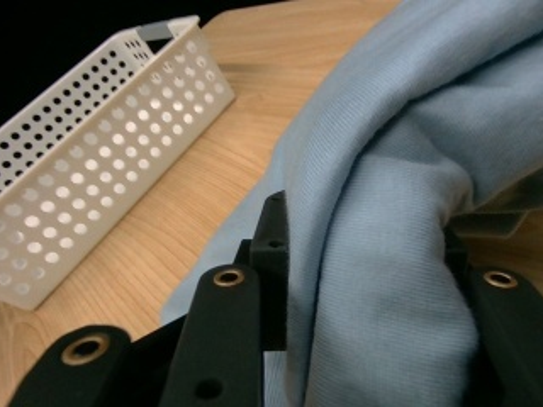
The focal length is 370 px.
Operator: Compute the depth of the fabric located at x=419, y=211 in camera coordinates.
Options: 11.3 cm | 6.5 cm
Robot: 6.5 cm
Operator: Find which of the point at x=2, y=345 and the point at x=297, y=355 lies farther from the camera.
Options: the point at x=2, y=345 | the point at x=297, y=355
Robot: the point at x=2, y=345
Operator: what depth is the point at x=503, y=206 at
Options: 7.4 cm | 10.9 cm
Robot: 10.9 cm
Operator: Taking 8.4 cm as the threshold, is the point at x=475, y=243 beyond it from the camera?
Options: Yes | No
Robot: Yes
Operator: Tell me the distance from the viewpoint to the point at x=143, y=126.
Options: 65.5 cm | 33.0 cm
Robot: 33.0 cm
